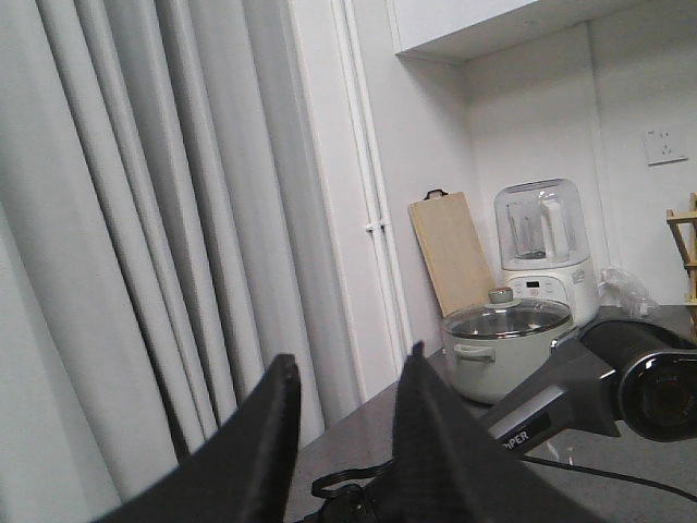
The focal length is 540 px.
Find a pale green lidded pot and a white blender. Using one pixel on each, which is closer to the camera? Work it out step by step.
Pale green lidded pot: at (508, 347), depth ≈ 93.7 cm
White blender: at (540, 252), depth ≈ 139.1 cm
Comparison: 93.7 < 139.1
Answer: pale green lidded pot
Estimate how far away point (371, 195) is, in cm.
120.9
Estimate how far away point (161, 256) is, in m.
0.766
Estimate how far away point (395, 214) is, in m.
1.277
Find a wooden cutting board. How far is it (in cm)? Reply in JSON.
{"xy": [455, 252], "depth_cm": 141.5}
